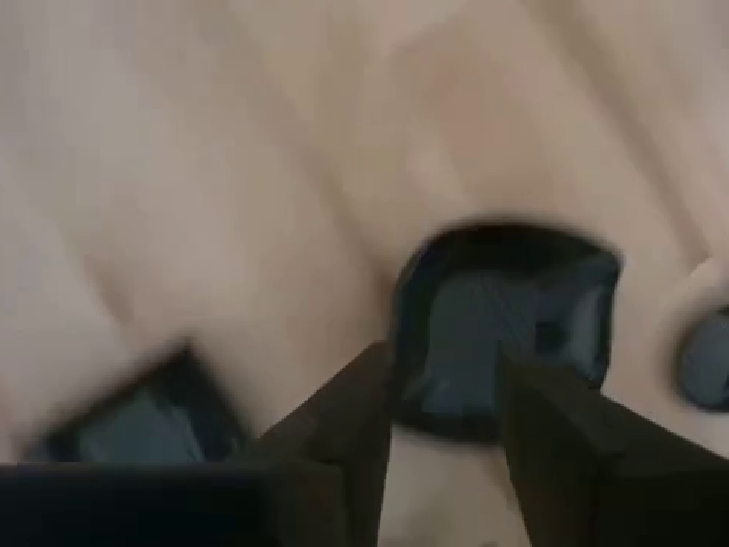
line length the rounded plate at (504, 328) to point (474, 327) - 0.011 m
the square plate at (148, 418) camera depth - 0.171 m
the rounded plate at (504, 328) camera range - 0.178 m
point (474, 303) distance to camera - 0.177 m
